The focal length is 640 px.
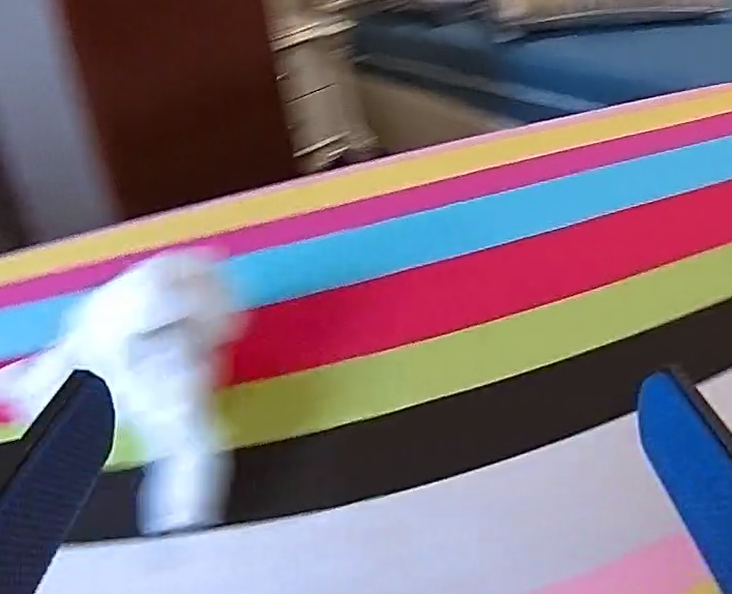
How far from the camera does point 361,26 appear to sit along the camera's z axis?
1717 mm

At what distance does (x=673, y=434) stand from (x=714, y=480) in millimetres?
17

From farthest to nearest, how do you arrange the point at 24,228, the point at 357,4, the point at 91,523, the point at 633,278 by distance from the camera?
the point at 357,4 > the point at 24,228 > the point at 633,278 > the point at 91,523

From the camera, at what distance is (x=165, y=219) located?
453 millimetres

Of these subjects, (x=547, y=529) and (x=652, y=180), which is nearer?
(x=547, y=529)

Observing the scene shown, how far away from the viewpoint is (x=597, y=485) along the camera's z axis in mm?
205

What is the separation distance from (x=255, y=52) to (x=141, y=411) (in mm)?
588

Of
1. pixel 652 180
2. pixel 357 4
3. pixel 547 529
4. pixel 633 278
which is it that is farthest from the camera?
pixel 357 4

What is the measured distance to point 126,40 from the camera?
0.630 meters

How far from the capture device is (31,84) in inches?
48.88

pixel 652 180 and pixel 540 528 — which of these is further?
pixel 652 180

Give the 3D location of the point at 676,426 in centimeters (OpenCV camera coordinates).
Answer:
(5.4, 2.5, 10.2)

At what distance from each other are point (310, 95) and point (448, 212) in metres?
1.326

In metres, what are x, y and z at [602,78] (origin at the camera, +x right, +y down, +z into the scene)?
(0.421, -0.378, 1.031)

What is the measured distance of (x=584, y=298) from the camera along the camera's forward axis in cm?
29.3

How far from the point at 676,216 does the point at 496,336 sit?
5.66 inches

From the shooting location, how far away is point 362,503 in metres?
0.220

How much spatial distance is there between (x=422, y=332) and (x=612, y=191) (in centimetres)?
16.8

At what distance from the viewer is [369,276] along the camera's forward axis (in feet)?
1.124

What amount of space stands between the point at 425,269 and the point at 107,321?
171 mm

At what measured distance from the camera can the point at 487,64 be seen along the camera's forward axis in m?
1.297

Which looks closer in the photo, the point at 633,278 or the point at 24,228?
the point at 633,278

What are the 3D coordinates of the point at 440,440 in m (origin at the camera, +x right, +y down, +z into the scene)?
(0.028, 0.055, 0.239)
